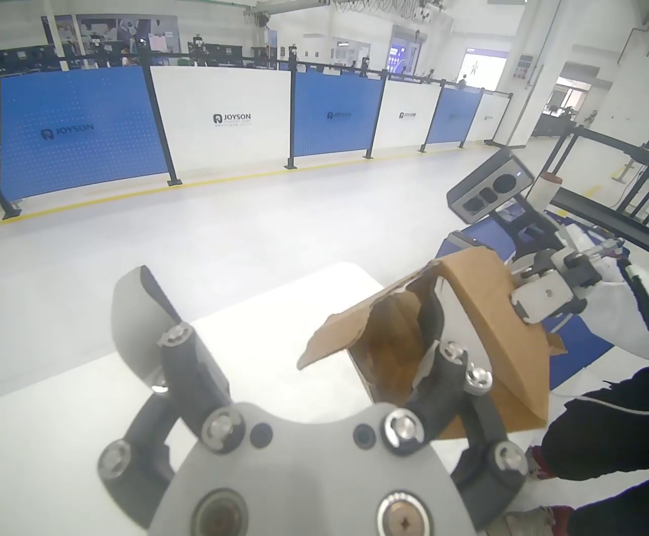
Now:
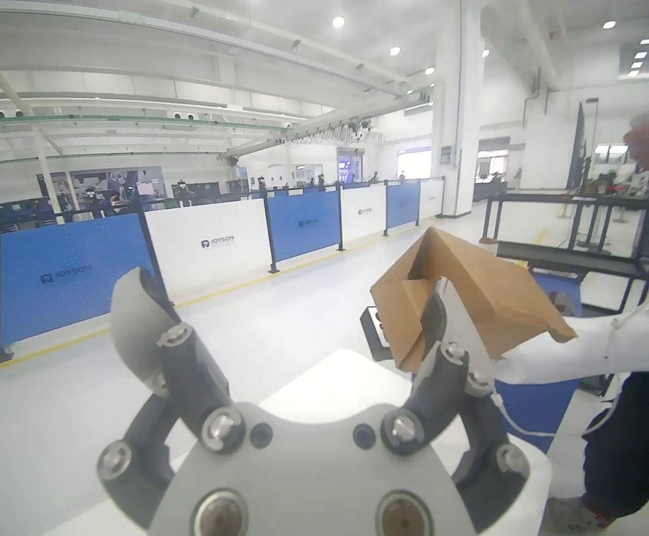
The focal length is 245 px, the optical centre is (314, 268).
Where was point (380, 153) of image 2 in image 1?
[444, 45]
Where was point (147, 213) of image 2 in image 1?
[153, 68]
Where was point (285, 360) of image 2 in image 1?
[287, 260]
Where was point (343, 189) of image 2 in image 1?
[388, 80]
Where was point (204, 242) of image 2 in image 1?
[216, 117]
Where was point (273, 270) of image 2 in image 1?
[289, 165]
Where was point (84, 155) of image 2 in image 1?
out of view
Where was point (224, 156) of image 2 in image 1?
[252, 12]
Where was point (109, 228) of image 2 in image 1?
[111, 82]
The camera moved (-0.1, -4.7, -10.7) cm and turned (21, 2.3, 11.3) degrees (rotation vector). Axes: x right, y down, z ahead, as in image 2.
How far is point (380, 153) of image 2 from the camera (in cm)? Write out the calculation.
Match in image 1: (444, 45)
Lens distortion: too large to triangulate
Depth ≈ 687.5 cm
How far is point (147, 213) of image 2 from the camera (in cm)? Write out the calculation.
Match in image 1: (153, 68)
Lens distortion: too large to triangulate
Depth ≈ 254.2 cm
